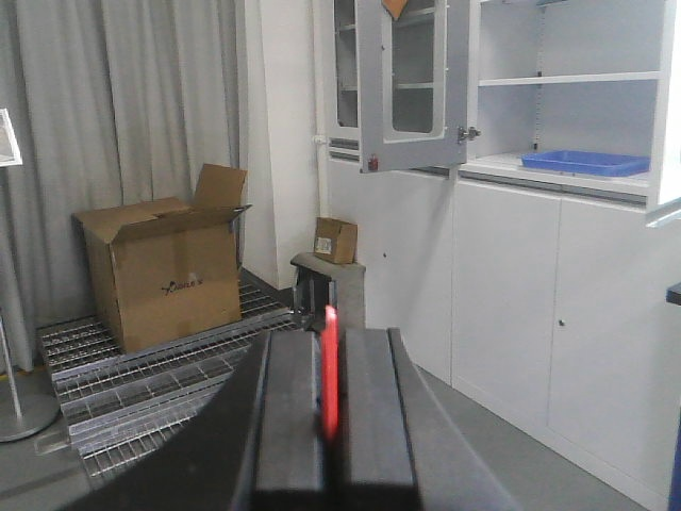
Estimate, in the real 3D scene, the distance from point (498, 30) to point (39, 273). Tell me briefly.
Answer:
The 3D distance between point (498, 30) and point (39, 273) comes to 2.09 m.
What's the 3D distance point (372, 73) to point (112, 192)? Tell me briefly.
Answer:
Measured point to point, point (372, 73) and point (112, 192) are 1.39 m apart.
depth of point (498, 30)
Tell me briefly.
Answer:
Point (498, 30) sits 1.80 m from the camera.
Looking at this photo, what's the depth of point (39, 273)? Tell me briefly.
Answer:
Along the camera's viewing axis, point (39, 273) is 2.30 m out.
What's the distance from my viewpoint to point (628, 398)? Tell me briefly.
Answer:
Point (628, 398) sits 1.45 m from the camera.
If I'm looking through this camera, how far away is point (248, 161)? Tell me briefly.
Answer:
The distance between the lens and point (248, 161) is 2.65 m.
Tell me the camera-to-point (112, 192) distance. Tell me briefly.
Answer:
The camera sees point (112, 192) at a depth of 2.39 m.
